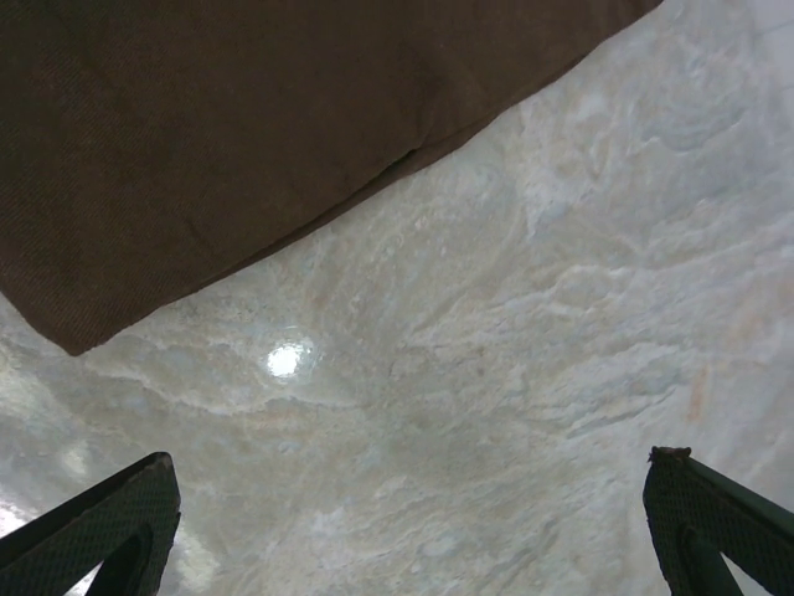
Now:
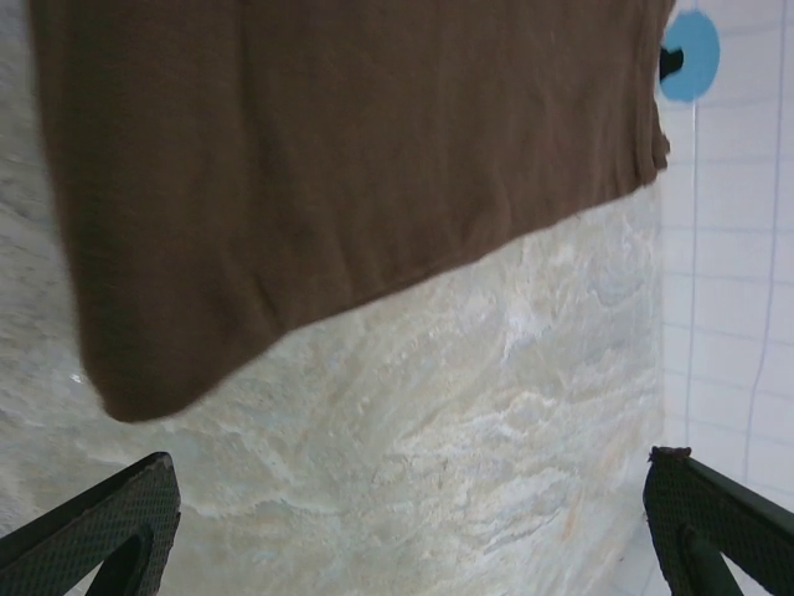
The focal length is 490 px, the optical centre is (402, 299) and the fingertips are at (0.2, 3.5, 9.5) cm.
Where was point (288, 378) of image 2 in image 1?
[262, 290]
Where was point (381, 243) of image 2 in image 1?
[324, 158]
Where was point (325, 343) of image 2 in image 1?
[293, 254]
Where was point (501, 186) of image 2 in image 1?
[455, 60]
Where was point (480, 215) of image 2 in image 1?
[435, 97]
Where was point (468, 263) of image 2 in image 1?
[447, 153]
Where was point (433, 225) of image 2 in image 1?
[380, 123]
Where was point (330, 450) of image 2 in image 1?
[330, 349]
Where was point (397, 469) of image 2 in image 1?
[418, 361]
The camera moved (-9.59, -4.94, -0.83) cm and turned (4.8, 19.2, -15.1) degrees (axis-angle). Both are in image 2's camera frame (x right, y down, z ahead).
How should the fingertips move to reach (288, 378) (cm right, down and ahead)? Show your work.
In image 1: (262, 290)
Lens distortion: small
Without the rotation = (262, 290) rotated by (-4.8, -19.2, 15.1) degrees = (63, 266)
Parallax in x = 63 - 288 = -225 px
Pixels from centre = 63 - 402 = -339 px
Depth = (focal length × move right - pixels from centre × move ahead) / parallax = (490 × (-9.59) - (-339) × (-0.83)) / (-225) = (-4699.1 - 281.37) / (-225) = -4980.47 / (-225) = 22.1 cm
Right of the camera = (x - centre x) × depth / focal length = (288 - 402) × 22.1 / 490 = -5.1 cm
Down from the camera = (y - centre y) × depth / focal length = (378 - 299) × 22.1 / 490 = 3.6 cm
Offset = (right, down, depth) - fingertips = (-5.1, 3.6, 22.1) - (0.2, 3.5, 9.5) = (-5.3, 0.1, 12.6) cm
Between the fingers? no
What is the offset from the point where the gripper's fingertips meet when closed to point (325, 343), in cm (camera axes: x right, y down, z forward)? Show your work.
In image 1: (293, 254)
Lens distortion: small
Without the rotation = (293, 254) rotated by (-4.8, -19.2, 15.1) degrees = (116, 238)
Parallax in x = 116 - 325 = -209 px
Pixels from centre = 116 - 402 = -286 px
Depth = (focal length × move right - pixels from centre × move ahead) / parallax = (490 × (-9.59) - (-286) × (-0.83)) / (-209) = (-4699.1 - 237.38) / (-209) = -4936.48 / (-209) = 23.6 cm
Right of the camera = (x - centre x) × depth / focal length = (325 - 402) × 23.6 / 490 = -3.7 cm
Down from the camera = (y - centre y) × depth / focal length = (343 - 299) × 23.6 / 490 = 2.1 cm
Offset = (right, down, depth) - fingertips = (-3.7, 2.1, 23.6) - (0.2, 3.5, 9.5) = (-3.9, -1.4, 14.1) cm
Between the fingers? no
